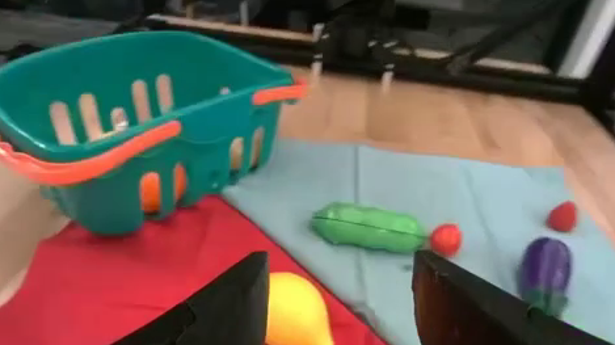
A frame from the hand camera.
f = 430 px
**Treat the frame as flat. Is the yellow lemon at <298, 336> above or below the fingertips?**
below

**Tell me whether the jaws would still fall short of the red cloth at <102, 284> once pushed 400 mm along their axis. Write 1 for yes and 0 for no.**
0

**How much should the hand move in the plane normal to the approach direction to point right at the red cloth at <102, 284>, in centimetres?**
13.5 cm to the left / 9.0 cm down

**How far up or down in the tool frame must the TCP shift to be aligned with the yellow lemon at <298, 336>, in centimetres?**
9.8 cm down

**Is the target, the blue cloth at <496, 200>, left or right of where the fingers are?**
right

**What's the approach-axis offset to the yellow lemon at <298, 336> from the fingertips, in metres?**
0.100 m

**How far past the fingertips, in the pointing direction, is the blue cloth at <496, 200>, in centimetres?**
28.1 cm

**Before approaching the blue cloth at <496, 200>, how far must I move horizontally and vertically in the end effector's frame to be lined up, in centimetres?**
18.0 cm to the right / 8.3 cm down

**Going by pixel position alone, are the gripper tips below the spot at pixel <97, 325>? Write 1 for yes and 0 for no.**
0

